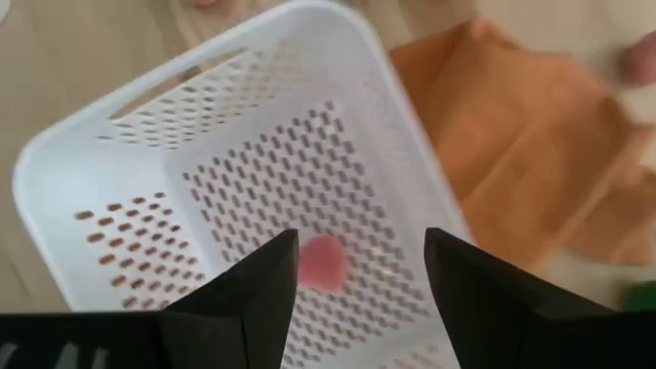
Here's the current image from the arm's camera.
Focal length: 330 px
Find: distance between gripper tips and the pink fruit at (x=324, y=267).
8.9 centimeters
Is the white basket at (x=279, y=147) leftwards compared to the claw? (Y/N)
Y
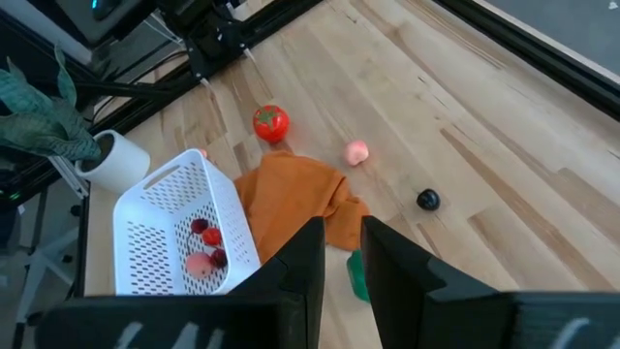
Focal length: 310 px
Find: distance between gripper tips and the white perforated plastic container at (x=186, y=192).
40.3 centimeters
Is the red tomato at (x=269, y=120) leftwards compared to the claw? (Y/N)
Y
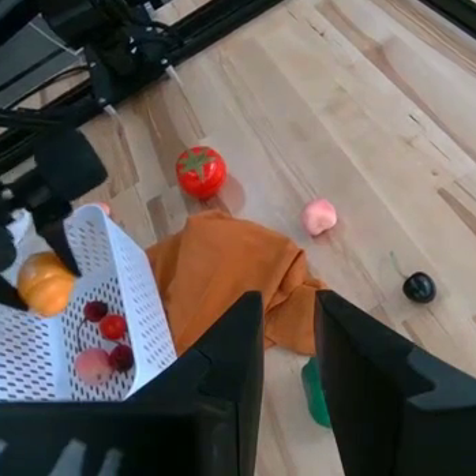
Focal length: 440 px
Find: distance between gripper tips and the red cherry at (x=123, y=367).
34.5 centimeters
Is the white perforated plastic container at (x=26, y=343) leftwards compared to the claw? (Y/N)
Y
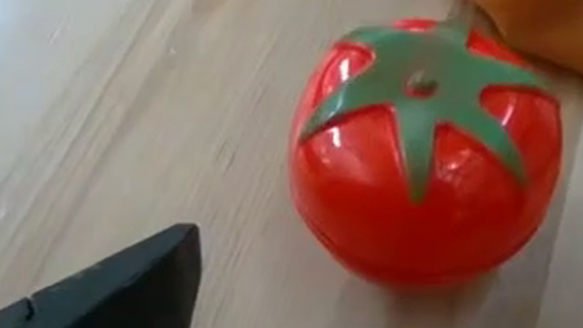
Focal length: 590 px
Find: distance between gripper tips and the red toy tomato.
2.3 centimeters
